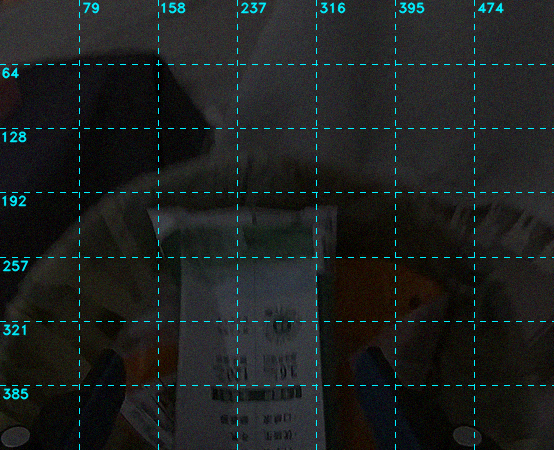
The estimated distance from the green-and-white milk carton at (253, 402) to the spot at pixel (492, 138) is 205 mm.
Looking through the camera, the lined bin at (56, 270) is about 163 mm away.
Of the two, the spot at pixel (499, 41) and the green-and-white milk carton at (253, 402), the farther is the spot at pixel (499, 41).
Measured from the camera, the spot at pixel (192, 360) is 134 mm away.
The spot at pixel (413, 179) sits 252 mm from the camera.
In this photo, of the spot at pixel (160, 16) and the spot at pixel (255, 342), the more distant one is the spot at pixel (160, 16).
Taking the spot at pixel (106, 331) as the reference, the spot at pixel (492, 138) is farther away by 44 mm.
